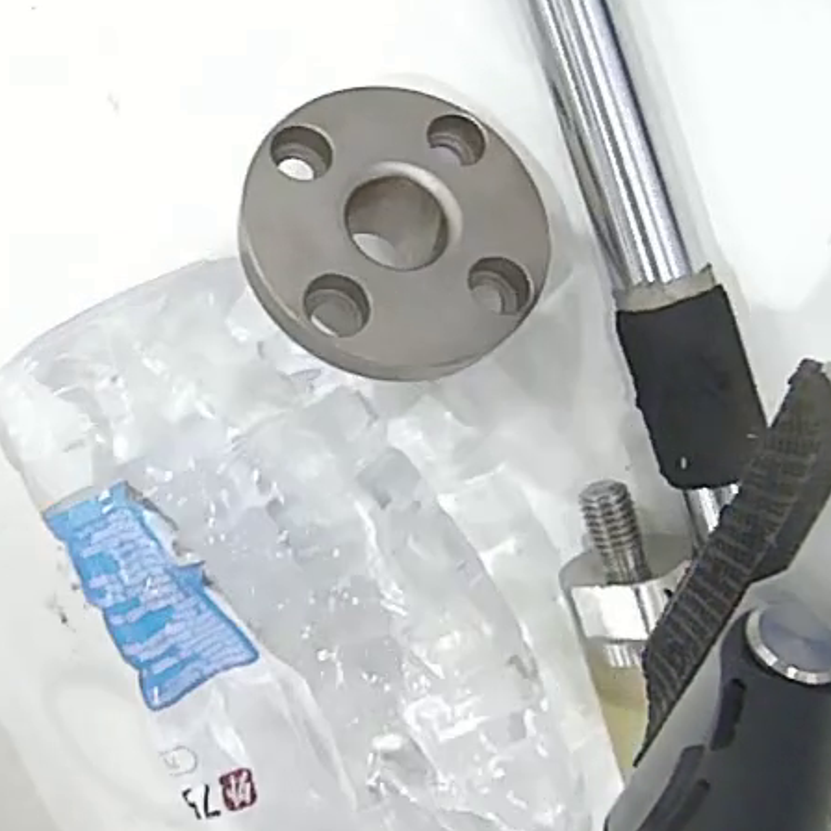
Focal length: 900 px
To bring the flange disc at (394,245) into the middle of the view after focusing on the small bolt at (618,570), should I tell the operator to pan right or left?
left
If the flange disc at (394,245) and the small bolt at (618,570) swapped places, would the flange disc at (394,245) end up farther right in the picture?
yes
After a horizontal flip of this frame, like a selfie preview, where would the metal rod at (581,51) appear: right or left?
left
